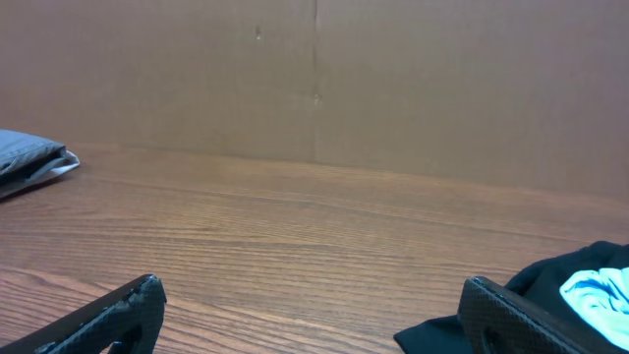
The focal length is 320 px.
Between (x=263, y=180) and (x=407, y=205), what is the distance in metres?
0.25

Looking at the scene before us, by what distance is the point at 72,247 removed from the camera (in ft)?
1.28

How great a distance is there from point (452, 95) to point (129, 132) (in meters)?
0.65

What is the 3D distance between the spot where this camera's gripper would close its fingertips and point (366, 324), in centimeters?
24.0

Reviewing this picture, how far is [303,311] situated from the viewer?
315 millimetres

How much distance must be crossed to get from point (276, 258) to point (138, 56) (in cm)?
48.3

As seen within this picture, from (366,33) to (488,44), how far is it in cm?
18.9

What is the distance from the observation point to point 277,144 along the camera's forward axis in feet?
2.07

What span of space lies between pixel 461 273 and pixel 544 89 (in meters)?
0.34

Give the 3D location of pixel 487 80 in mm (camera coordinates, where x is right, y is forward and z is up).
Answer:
(284, 510, 154)

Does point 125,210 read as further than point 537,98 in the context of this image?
No

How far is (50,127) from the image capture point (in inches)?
28.41

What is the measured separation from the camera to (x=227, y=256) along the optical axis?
1.267 ft

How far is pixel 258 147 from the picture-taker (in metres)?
0.64

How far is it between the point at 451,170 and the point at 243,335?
468 mm

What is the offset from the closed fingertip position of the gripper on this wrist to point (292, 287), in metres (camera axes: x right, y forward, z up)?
(-0.021, 0.248, -0.086)

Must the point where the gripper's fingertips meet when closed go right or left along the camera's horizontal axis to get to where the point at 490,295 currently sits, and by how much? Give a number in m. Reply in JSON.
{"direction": "right", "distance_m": 0.046}

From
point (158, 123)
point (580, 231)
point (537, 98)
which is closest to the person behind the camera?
point (580, 231)

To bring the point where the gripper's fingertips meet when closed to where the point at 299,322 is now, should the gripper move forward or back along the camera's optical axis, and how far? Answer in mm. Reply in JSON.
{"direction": "forward", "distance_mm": 209}

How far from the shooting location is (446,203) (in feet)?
1.69

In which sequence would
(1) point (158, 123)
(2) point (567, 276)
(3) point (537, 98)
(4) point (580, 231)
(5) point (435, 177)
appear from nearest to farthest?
(2) point (567, 276) → (4) point (580, 231) → (3) point (537, 98) → (5) point (435, 177) → (1) point (158, 123)

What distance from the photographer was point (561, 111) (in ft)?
1.68

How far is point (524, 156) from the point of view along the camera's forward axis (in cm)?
55.4

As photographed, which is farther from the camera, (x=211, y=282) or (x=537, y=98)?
(x=537, y=98)

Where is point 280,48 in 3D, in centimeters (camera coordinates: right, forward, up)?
(-5.3, 54.6, 21.8)

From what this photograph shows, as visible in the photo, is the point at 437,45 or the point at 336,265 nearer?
the point at 336,265

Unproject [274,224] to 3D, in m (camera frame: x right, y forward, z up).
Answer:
(-0.052, 0.450, -0.069)
